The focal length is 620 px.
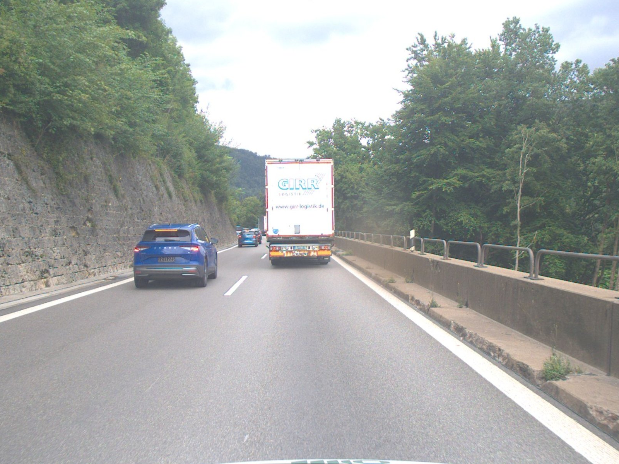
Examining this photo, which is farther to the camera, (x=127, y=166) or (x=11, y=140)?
(x=127, y=166)

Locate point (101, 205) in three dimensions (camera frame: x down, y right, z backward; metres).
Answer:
(-0.90, -7.36, -22.15)

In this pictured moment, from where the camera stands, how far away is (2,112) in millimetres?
15613

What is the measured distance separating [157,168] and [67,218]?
634 inches

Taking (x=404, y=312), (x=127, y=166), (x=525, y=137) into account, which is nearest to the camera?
(x=404, y=312)

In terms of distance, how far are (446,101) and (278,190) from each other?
34.6 m

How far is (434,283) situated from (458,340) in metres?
5.84

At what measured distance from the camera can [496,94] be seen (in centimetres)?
5342

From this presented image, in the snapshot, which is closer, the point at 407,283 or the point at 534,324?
the point at 534,324

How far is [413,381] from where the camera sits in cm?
637

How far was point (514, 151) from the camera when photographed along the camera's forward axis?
164 ft

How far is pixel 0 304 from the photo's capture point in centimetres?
1260

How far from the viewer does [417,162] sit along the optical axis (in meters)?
54.2

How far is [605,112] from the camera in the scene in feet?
157

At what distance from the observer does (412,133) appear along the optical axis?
5486cm

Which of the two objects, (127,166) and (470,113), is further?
(470,113)

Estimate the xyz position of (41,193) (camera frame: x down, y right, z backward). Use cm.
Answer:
(-98, -722, -1684)

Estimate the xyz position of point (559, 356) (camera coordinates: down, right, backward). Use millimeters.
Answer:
(1183, 2487, -6227)

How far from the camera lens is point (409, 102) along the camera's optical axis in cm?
5598

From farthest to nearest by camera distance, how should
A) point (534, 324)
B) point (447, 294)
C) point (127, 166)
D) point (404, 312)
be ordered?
point (127, 166)
point (447, 294)
point (404, 312)
point (534, 324)

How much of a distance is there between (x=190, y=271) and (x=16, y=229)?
14.0 ft

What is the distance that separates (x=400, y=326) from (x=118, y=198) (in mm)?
17380

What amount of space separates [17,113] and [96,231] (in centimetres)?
572
